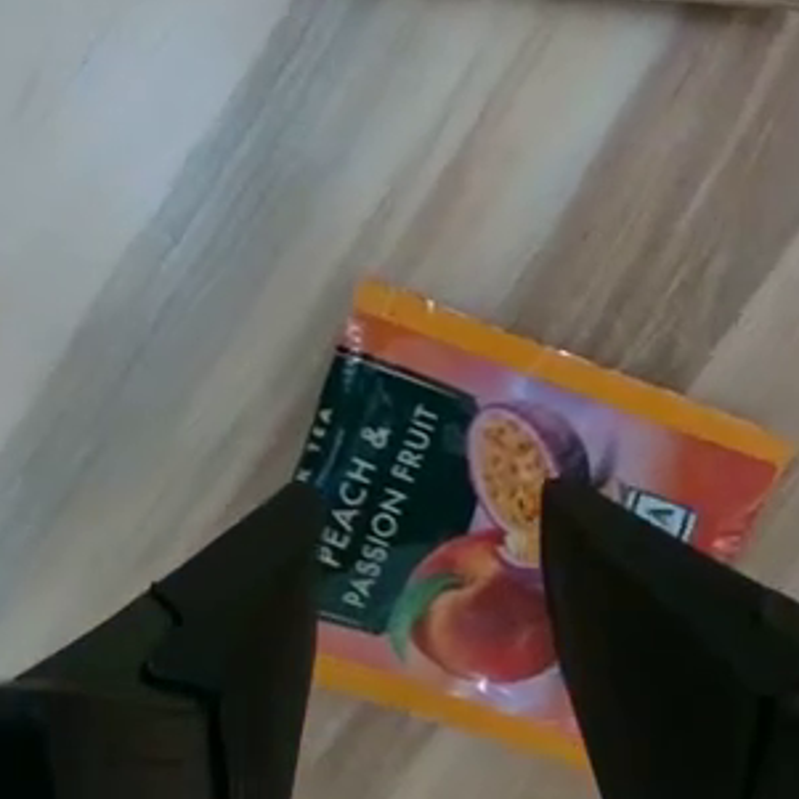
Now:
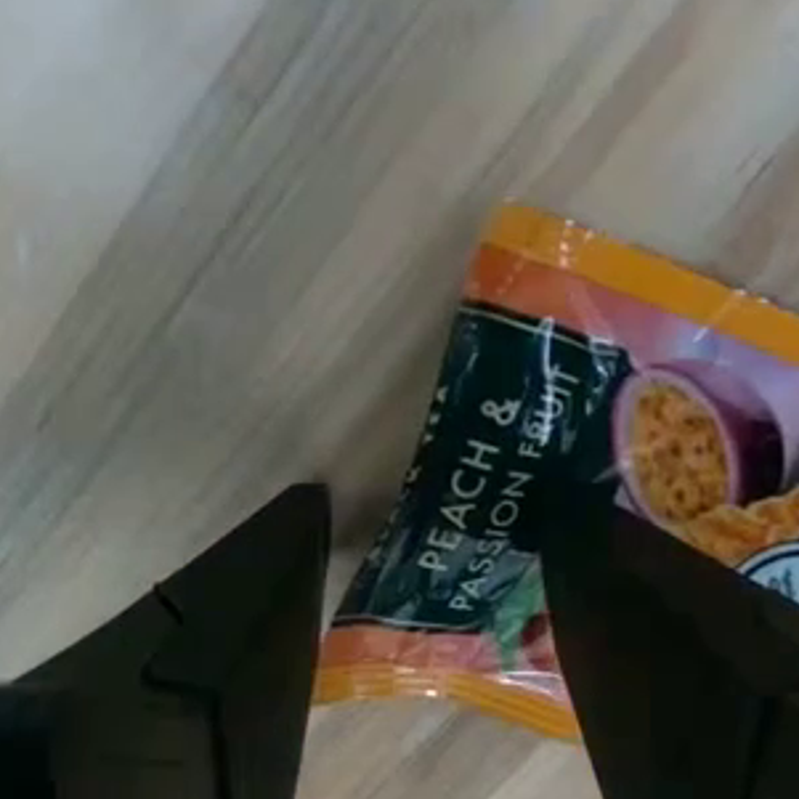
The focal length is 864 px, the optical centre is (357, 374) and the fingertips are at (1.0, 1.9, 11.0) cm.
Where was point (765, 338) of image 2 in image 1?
[569, 381]
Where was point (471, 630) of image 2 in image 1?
[365, 626]
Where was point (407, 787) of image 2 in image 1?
[322, 784]
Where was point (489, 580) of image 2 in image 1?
[377, 582]
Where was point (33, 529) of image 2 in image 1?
[15, 552]
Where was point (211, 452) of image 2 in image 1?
[152, 483]
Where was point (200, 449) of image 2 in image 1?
[144, 482]
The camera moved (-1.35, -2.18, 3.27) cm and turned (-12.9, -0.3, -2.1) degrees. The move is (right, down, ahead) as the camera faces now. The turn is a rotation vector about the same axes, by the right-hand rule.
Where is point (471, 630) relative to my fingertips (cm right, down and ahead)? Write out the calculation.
Same point in image 1: (365, 626)
Lens distortion: small
Corrected for the turn = (365, 626) rotated by (12.9, 0.3, 2.1) degrees = (364, 425)
Parallax in y = 425 − 630 = -205 px
Pixels from centre = 425 − 374 = 51 px
Depth = (focal length × move down − pixels from centre × move ahead) / parallax = (864 × (-2.18) − 51 × 3.27) / (-205) = (-1883.52 − 166.77) / (-205) = -2050.29 / (-205) = 10.0 cm
Right of the camera = (x − centre x) × depth / focal length = (471 − 357) × 10.0 / 864 = 1.3 cm
Down from the camera = (y − centre y) × depth / focal length = (630 − 374) × 10.0 / 864 = 3.0 cm
From the fingertips = (right, down, depth) − fingertips = (1.3, 3.0, 10.0) − (1.0, 1.9, 11.0) = (0.3, 1.1, -1.0) cm
Between the fingers? yes
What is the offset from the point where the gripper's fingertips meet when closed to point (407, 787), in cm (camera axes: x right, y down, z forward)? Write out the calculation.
Same point in image 1: (322, 784)
Lens distortion: small
Corrected for the turn = (322, 784) rotated by (12.9, 0.3, 2.1) degrees = (319, 564)
Parallax in y = 564 − 787 = -223 px
Pixels from centre = 564 − 374 = 190 px
Depth = (focal length × move down − pixels from centre × move ahead) / parallax = (864 × (-2.18) − 190 × 3.27) / (-223) = (-1883.52 − 621.3) / (-223) = -2504.82 / (-223) = 11.2 cm
Right of the camera = (x − centre x) × depth / focal length = (407 − 357) × 11.2 / 864 = 0.6 cm
Down from the camera = (y − centre y) × depth / focal length = (787 − 374) × 11.2 / 864 = 5.4 cm
From the fingertips = (right, down, depth) − fingertips = (0.6, 5.4, 11.2) − (1.0, 1.9, 11.0) = (-0.4, 3.5, 0.2) cm
Between the fingers? no
